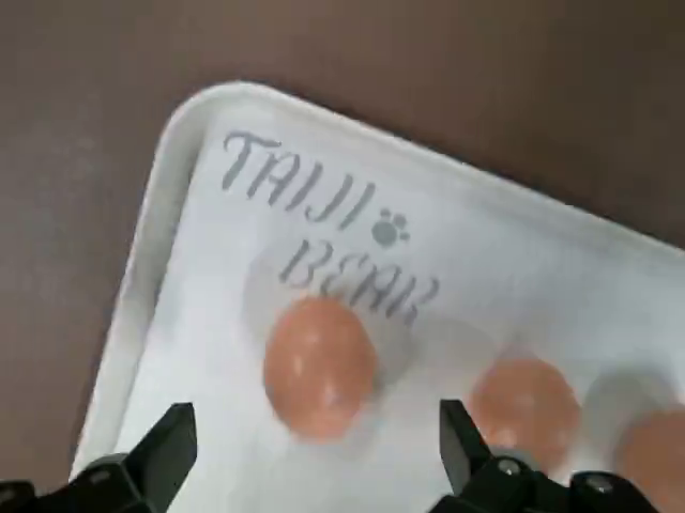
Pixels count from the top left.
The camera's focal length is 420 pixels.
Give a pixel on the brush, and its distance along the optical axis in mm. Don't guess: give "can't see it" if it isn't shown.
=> can't see it
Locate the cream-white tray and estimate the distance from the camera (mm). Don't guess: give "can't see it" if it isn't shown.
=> column 203, row 160, 169 millimetres
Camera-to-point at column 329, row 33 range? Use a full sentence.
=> Measured from the camera, the point at column 329, row 33 is 163 millimetres away.
